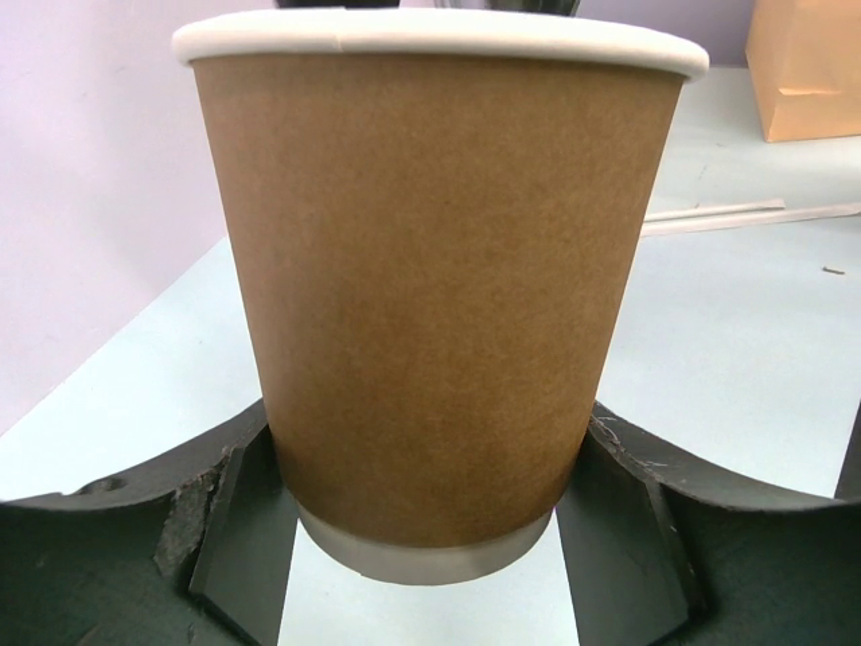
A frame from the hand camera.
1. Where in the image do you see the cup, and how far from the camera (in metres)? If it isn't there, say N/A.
<431, 283>, 0.07 m
